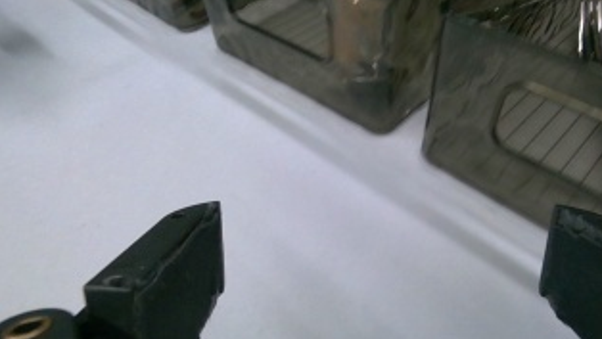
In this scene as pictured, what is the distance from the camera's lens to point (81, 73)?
297mm

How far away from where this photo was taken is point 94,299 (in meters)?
0.063

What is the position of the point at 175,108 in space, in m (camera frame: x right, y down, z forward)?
(-0.073, -0.036, 0.258)

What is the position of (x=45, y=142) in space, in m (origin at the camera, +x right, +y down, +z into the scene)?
(-0.143, -0.015, 0.249)

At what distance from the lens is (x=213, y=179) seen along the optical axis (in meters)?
0.212

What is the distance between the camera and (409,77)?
0.207 m

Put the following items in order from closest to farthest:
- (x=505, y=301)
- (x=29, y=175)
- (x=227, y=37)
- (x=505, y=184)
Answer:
1. (x=505, y=301)
2. (x=505, y=184)
3. (x=29, y=175)
4. (x=227, y=37)

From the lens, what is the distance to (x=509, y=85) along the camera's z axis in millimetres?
146

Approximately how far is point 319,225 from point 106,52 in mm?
222

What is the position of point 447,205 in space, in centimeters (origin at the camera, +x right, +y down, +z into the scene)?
(6.6, 1.6, 18.2)

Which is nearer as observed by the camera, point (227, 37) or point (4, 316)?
point (4, 316)

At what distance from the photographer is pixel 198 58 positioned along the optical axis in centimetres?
29.5

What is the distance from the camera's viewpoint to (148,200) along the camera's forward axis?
0.208 m

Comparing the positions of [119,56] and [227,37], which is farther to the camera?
[119,56]

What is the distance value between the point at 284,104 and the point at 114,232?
0.114 m

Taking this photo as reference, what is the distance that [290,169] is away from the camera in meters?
0.211

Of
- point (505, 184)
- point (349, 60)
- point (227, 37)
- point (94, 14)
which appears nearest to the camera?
point (505, 184)

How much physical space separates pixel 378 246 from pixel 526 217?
0.218ft

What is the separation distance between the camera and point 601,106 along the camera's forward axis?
0.408ft

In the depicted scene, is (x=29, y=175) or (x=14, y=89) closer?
(x=29, y=175)

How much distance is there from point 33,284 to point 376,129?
170 millimetres

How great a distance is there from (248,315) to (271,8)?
0.244 m

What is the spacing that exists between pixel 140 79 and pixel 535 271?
25.4cm
